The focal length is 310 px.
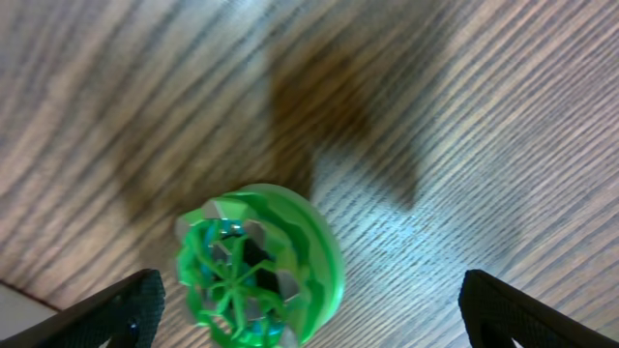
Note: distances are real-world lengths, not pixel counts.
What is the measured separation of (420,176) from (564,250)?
7.5 centimetres

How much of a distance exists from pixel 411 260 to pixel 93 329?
0.108 metres

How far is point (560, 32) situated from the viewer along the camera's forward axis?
0.096 metres

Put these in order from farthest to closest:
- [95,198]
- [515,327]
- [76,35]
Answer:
[95,198]
[76,35]
[515,327]

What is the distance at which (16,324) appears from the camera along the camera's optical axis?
0.123 meters

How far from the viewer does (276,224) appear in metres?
0.084

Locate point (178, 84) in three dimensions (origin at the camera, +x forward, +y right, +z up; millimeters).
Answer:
(98, -40, 28)

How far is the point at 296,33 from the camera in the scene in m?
0.094

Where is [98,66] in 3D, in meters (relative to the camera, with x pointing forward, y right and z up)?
(0.095, -0.064, 0.032)

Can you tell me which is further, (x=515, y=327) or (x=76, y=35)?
(x=76, y=35)

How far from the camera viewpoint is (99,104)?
9.9cm

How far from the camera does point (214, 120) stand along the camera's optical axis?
0.103 metres

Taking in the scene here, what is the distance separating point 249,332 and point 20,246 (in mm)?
98

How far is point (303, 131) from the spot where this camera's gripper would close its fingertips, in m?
0.050

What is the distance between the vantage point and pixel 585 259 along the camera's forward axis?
132 mm

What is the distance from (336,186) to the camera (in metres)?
0.114

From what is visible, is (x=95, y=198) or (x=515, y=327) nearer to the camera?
(x=515, y=327)

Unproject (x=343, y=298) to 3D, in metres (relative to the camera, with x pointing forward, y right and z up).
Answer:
(0.135, 0.016, -0.054)

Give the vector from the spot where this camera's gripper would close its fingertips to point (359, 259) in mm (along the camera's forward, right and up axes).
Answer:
(32, 21, 0)

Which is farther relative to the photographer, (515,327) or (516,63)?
(516,63)

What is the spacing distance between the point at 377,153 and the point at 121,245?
0.103 metres

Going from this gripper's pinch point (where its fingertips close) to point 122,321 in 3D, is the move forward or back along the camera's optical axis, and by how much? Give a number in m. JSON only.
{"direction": "back", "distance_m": 0.018}

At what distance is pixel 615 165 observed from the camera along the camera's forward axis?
0.115 metres

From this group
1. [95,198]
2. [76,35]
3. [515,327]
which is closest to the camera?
[515,327]

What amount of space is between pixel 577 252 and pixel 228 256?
14.2 centimetres

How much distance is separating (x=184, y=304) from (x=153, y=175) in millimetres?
60

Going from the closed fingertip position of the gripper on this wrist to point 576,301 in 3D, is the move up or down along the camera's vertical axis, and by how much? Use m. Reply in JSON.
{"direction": "down", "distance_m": 0.023}
